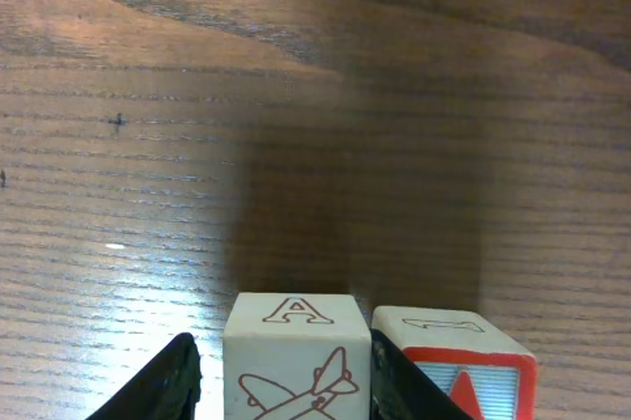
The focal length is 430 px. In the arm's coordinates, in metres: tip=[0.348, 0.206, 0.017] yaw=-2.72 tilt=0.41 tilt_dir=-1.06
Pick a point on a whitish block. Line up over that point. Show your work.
Whitish block: pixel (297, 339)
Spot straight below the gripper: (271, 368)
Offset right in the picture ~ 0.006 m
Offset up in the picture ~ 0.011 m
Picture right, in the arm's axes = (cos(yaw), sin(yaw)) = (cos(-2.72), sin(-2.72)) = (-0.912, -0.409)
Picture up, in the arm's axes = (-sin(yaw), cos(yaw)) = (0.409, -0.912)
Move = offset right * picture right + offset up * picture up = 0.006 * (-0.912, -0.409) + 0.011 * (0.409, -0.912) = (-0.001, -0.012) m
Target = tip + move = (0.348, 0.206) + (-0.001, -0.012) = (0.347, 0.194) m
Length of the move = sqrt((-0.001)**2 + (-0.012)**2) = 0.012 m
Lined up before the move (within 0.02 m)? 0.012 < 0.02, so yes
